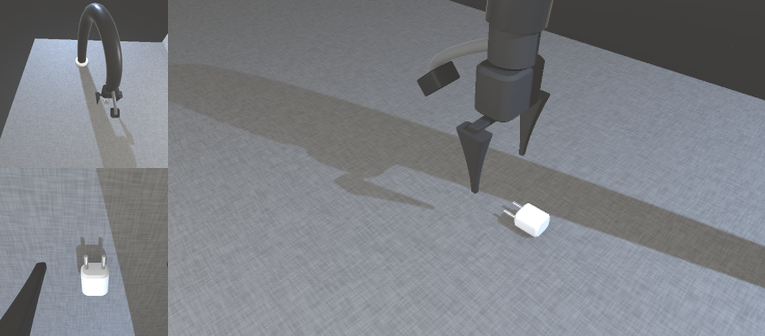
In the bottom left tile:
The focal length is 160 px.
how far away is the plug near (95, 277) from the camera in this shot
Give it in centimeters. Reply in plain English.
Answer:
Roughly 17.5 centimeters from the viewpoint.
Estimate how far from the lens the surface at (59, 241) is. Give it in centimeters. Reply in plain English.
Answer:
Estimated at 17.9 centimeters.
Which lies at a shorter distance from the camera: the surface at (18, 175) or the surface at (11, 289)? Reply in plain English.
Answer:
The nearer one is the surface at (18, 175).
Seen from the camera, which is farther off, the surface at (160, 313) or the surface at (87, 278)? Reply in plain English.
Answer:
Farther: the surface at (160, 313)
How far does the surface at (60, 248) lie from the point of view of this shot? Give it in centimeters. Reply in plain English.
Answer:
18.4 centimeters or so.
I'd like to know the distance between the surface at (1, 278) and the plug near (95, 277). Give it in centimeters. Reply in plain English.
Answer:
I'd say 12.8 centimeters.
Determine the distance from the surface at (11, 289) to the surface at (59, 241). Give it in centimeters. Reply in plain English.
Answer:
Just about 11.2 centimeters.
